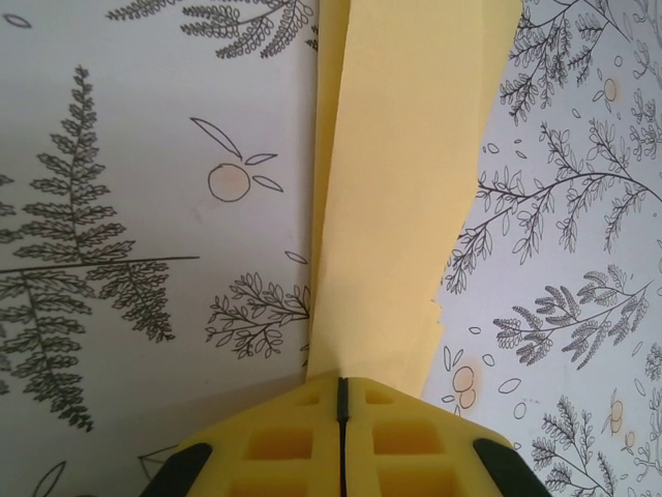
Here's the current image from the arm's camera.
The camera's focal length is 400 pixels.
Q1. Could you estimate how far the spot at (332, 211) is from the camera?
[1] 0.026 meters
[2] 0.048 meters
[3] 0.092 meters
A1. [3]

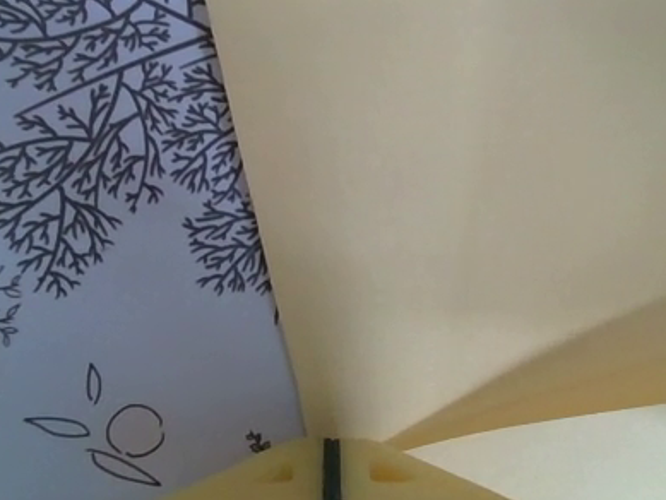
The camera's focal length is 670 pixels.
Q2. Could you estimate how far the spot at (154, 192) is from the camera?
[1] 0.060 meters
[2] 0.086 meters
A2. [2]

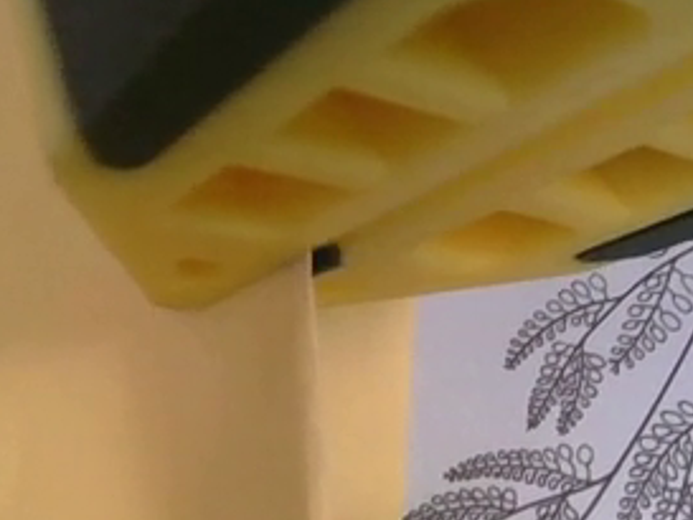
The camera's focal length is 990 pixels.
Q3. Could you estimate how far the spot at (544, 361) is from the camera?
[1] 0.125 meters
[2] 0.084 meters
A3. [1]

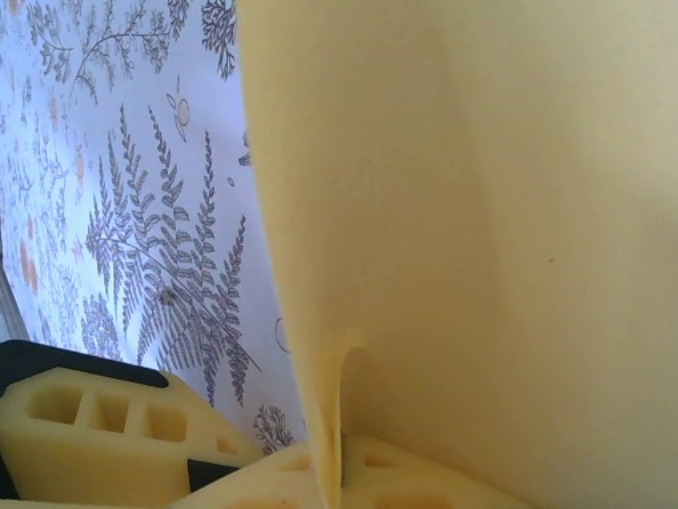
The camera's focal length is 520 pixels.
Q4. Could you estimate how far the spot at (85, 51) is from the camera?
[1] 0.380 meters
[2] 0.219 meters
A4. [2]

